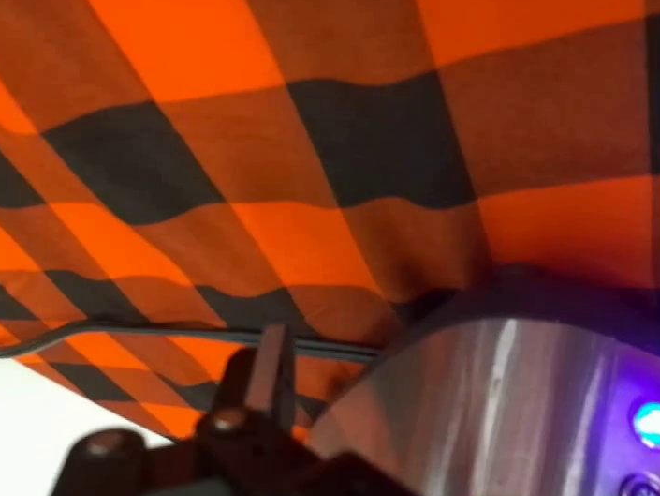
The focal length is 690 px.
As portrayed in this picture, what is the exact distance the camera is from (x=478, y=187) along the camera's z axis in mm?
163

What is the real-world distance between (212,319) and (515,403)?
0.467 feet

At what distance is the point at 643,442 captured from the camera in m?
0.143

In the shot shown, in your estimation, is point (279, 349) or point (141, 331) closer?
point (279, 349)

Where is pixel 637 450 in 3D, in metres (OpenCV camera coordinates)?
(0.065, 0.043, 0.142)

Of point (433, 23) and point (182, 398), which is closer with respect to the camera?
point (433, 23)

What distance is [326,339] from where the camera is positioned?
0.811 feet

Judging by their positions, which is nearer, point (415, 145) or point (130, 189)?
point (415, 145)

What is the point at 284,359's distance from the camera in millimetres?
139

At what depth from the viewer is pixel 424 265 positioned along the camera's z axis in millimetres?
194

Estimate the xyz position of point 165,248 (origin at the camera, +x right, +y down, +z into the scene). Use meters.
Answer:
(-0.055, 0.000, 0.234)

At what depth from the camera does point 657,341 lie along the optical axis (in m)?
0.159

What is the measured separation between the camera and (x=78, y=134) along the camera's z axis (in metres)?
0.200

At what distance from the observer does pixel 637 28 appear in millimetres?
120

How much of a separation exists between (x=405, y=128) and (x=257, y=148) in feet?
0.138

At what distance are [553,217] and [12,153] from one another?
164mm

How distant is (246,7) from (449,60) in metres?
0.044

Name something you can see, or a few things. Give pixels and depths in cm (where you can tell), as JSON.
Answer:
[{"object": "blue light", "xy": [655, 427], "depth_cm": 14.5}, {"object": "black cord", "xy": [124, 326]}]
